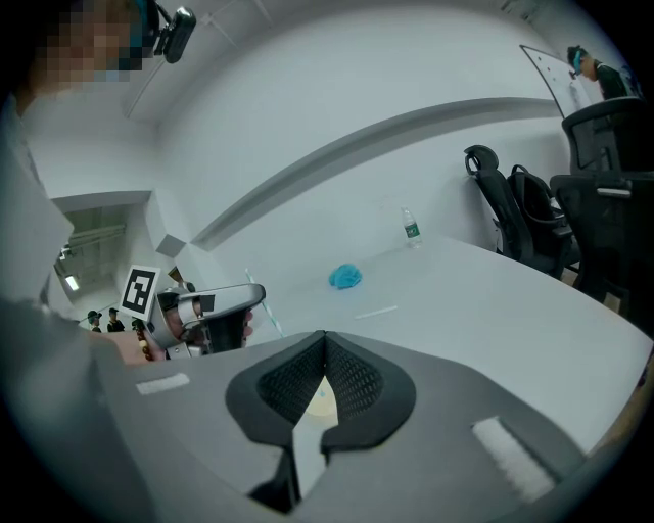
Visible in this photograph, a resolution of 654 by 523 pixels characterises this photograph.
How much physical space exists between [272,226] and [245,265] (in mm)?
443

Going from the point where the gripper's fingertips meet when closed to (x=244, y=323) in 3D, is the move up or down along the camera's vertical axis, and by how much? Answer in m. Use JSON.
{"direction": "down", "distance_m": 0.038}

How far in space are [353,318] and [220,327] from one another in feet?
1.22

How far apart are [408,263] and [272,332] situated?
0.65 meters

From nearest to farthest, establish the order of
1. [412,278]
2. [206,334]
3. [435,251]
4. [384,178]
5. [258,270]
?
1. [206,334]
2. [412,278]
3. [435,251]
4. [384,178]
5. [258,270]

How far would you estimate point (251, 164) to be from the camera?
89.9cm

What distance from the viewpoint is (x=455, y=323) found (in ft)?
0.84

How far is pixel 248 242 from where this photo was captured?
1197mm

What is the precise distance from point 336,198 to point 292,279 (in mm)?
695

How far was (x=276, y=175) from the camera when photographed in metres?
0.91

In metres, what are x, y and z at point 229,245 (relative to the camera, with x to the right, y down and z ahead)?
(-0.880, -0.117, 1.242)

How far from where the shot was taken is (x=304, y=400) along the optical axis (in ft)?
0.26

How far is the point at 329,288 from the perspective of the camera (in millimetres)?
787

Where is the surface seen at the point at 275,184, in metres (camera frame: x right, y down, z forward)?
(-0.378, -0.536, 1.018)

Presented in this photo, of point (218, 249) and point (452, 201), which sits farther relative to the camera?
point (218, 249)

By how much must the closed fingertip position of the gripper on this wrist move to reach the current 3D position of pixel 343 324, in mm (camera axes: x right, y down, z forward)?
(55, 147, 343)

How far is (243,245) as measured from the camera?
3.984 feet

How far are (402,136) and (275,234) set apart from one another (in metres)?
1.15

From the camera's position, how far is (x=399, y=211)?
3.158 ft

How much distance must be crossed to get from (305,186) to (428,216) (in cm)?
88.1

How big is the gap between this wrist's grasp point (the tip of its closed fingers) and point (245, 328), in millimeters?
148

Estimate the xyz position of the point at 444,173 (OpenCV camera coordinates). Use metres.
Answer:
(0.800, -0.592, 0.839)

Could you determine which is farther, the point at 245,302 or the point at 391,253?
the point at 391,253

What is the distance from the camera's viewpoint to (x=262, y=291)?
0.19m

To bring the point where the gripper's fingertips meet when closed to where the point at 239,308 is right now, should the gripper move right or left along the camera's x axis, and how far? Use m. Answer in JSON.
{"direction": "left", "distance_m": 0.102}

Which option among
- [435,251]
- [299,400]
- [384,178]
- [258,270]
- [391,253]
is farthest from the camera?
[258,270]

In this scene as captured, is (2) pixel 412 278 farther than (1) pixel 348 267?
No
